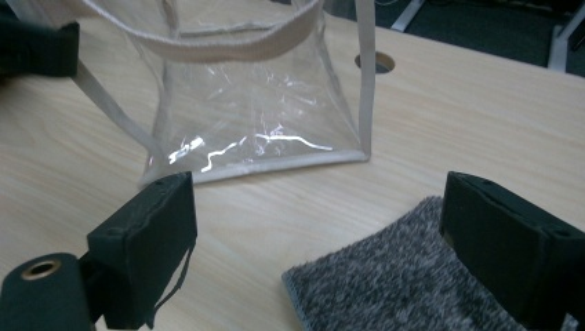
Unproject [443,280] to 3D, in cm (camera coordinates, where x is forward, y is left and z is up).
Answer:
(18.4, -9.4, -7.1)

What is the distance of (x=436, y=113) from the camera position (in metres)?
0.315

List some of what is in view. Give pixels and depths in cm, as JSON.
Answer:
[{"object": "bag", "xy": [254, 124], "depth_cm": 30.0}, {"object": "cloth", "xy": [387, 290], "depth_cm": 18.9}]

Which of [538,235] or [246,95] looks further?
[246,95]

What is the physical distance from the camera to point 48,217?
9.31 inches

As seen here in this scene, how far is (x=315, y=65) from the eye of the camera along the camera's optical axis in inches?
14.28

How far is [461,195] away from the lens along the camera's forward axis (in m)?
0.083

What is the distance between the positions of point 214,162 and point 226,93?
0.310 ft

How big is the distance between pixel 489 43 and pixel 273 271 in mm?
1845

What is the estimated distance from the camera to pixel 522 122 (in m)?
0.309

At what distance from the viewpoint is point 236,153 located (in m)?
0.278

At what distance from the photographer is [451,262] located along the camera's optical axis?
0.185 m

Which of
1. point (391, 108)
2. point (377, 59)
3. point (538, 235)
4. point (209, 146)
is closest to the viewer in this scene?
point (538, 235)

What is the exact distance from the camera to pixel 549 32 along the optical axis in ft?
5.327

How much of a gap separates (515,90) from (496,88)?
0.022 metres

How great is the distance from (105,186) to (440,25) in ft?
6.206

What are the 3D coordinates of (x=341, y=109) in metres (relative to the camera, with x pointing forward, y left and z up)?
(0.315, -0.052, 0.058)

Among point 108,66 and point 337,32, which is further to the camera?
point 337,32
